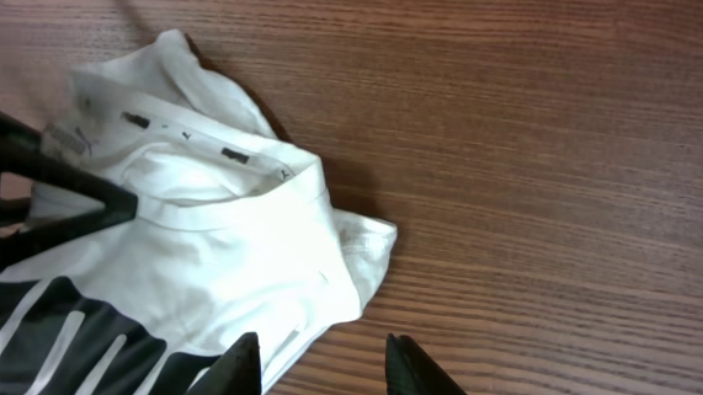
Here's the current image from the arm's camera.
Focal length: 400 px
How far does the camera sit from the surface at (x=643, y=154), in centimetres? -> Around 20.8 centimetres.
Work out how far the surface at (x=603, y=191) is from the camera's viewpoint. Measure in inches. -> Around 8.3 inches.
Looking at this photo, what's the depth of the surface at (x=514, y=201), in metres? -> Around 0.216 metres.
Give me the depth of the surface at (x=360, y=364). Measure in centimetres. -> Around 23.2 centimetres.
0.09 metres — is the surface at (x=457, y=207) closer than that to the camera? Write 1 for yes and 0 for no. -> 0
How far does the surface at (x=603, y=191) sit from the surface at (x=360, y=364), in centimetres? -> Around 16.2 centimetres.
